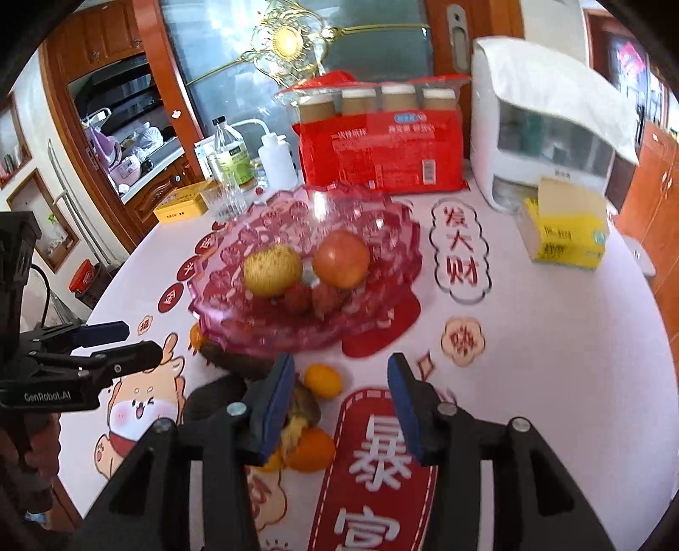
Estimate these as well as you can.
### Work out the camera-relative left/right, up/down and forward/back move that takes the red apple at (x=340, y=259) to the spot where the yellow pear at (x=273, y=269) is. Measure in meters.
0.076 to the left, then 0.010 down, then 0.006 forward

### Would a 0.03 m gap between the fingers be too small for the yellow pear at (x=273, y=269)? Return a boolean.
True

